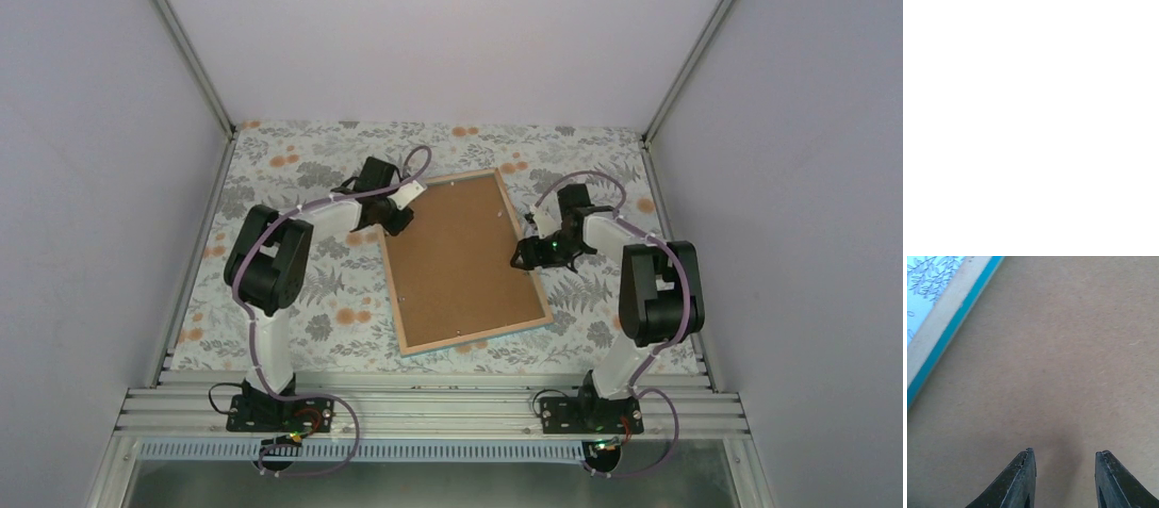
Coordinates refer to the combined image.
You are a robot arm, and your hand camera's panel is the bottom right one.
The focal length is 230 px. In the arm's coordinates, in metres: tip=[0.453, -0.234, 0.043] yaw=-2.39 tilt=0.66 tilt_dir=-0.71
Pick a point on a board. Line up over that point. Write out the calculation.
Board: at (1131, 349)
Going straight down, the gripper lands at: (1070, 456)
Error right in the picture ≈ 0.037 m
Error up in the picture ≈ 0.059 m
Picture right, in the arm's axes = (cos(yaw), sin(yaw)) = (cos(-2.39), sin(-2.39)) = (-0.731, -0.683)
Picture up, in the arm's axes = (-sin(yaw), cos(yaw)) = (0.683, -0.731)
Move = error right × picture right + error up × picture up = 0.037 × (-0.731, -0.683) + 0.059 × (0.683, -0.731) = (0.013, -0.068) m
Target = tip + move = (0.453, -0.234) + (0.013, -0.068) = (0.466, -0.302) m
Distance to move = √(0.013² + (-0.068)²) = 0.069 m
Lined up to begin with (within 0.02 m)? 0.069 ≥ 0.02, so no
